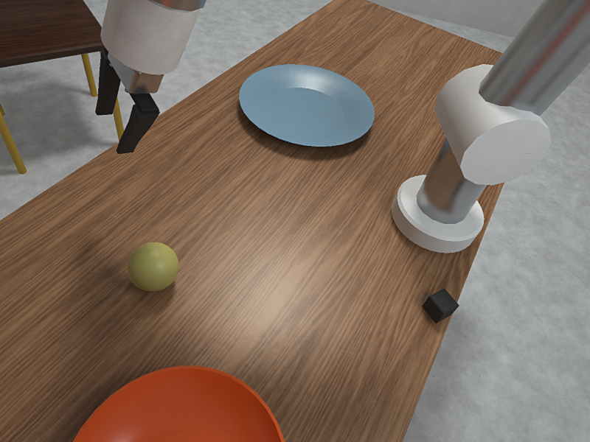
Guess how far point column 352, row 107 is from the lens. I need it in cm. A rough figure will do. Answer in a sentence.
I'd say 79 centimetres.
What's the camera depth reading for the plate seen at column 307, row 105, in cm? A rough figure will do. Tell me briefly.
Roughly 79 centimetres.
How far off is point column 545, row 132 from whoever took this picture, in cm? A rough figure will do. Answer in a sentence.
It's 46 centimetres away.
